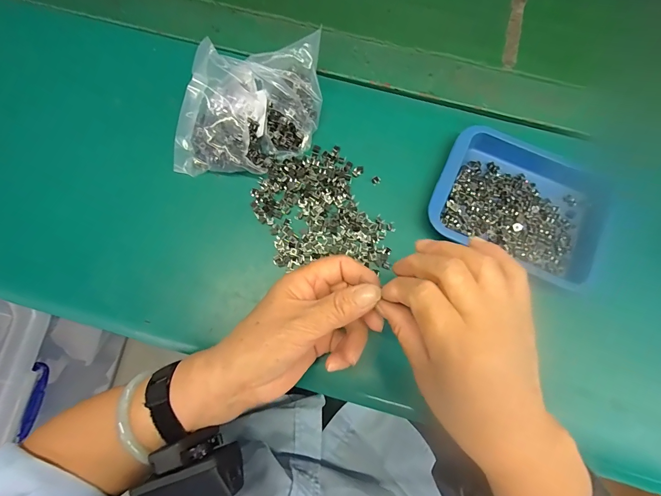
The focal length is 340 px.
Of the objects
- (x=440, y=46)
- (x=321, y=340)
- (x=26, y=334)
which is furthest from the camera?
(x=26, y=334)

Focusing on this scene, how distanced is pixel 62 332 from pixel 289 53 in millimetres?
878

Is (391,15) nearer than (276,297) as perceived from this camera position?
No

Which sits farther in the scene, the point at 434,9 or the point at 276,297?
the point at 434,9

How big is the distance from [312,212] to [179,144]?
13.9cm

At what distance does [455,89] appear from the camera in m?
0.345

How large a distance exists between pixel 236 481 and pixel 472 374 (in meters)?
0.169

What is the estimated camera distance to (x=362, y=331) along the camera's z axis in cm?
25.1

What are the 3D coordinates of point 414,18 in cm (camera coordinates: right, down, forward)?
(9.8, -26.5, 39.3)

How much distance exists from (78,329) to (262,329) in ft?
2.843

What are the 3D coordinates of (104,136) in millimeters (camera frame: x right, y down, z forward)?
(-403, -199, 608)

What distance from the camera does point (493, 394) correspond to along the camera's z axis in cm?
17.6

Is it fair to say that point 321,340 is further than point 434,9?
No

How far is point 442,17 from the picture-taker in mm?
393

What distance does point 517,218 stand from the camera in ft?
1.040

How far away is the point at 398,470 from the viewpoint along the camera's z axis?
1.349ft

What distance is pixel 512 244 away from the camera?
0.314m

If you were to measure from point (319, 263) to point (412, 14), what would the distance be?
1.102ft

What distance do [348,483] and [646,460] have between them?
245 millimetres

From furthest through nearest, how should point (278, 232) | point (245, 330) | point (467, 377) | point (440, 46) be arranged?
point (440, 46)
point (278, 232)
point (245, 330)
point (467, 377)

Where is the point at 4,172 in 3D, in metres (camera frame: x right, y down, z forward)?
(-0.575, -0.133, 0.600)

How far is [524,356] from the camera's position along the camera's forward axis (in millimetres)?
187

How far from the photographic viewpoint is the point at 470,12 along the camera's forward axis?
0.391 metres
